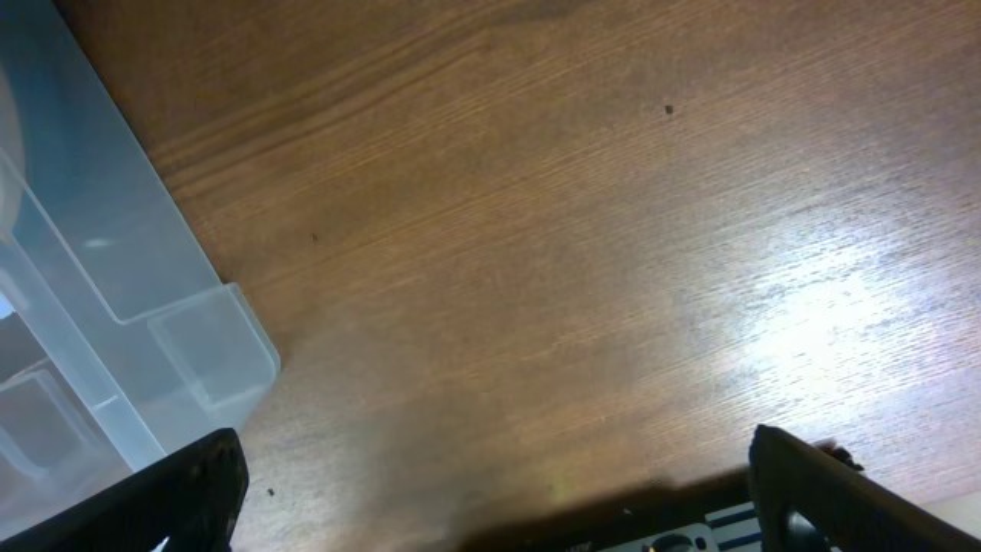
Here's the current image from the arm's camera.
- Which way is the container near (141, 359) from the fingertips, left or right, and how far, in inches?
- left 8.1 inches
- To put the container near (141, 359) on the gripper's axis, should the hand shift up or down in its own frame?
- down
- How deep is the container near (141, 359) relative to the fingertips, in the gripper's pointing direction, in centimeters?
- 17.2 centimeters
